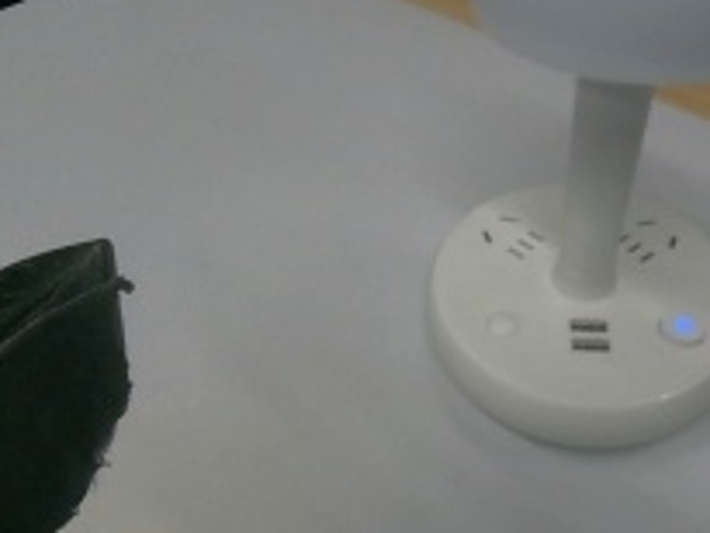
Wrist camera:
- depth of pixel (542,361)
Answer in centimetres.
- Roughly 25.6 centimetres.
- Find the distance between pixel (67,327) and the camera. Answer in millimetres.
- Roughly 73 millimetres.
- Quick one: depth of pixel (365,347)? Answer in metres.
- Roughly 0.304 metres.
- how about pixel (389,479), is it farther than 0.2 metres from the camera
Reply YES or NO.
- YES.
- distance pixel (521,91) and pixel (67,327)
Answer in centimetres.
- Roughly 38.4 centimetres.
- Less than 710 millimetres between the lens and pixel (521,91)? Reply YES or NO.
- YES.
